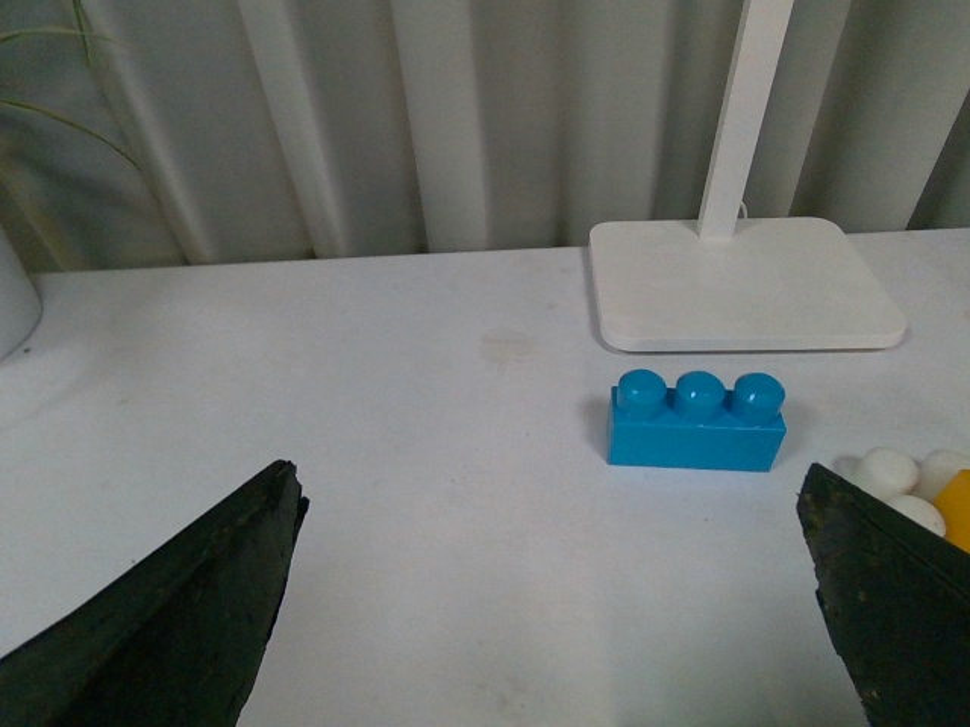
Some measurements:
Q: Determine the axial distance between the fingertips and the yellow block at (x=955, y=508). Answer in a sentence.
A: Along the gripper's pointing direction, the yellow block at (x=955, y=508) lies ahead of the fingertips by 0.150 meters.
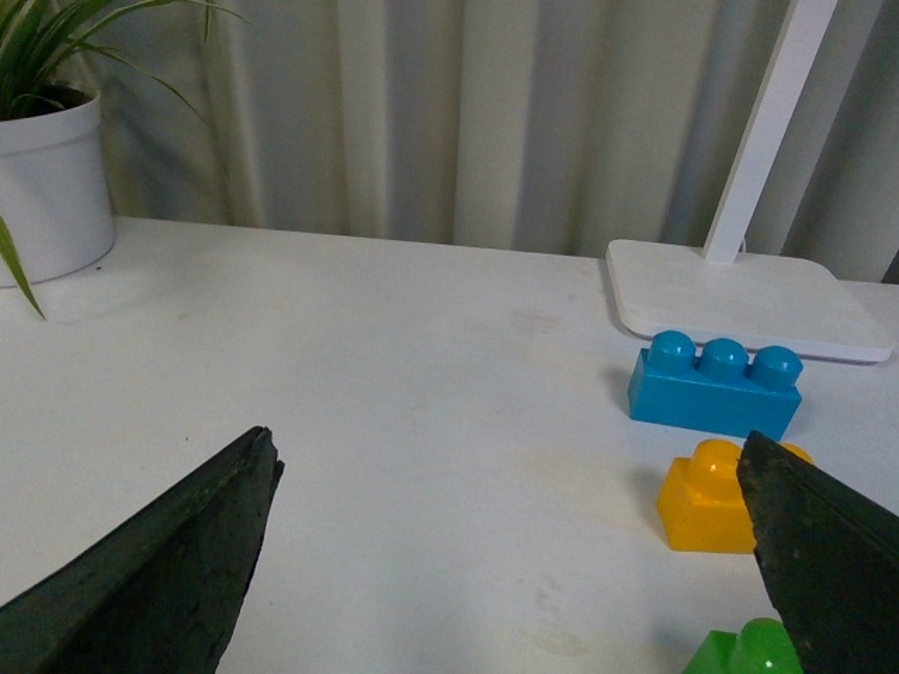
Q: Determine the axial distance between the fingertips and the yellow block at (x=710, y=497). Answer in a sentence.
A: Along the gripper's pointing direction, the yellow block at (x=710, y=497) lies ahead of the fingertips by 0.122 meters.
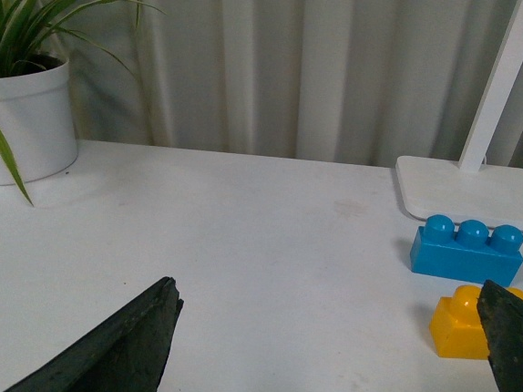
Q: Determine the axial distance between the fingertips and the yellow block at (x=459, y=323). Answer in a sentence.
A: Along the gripper's pointing direction, the yellow block at (x=459, y=323) lies ahead of the fingertips by 0.123 meters.
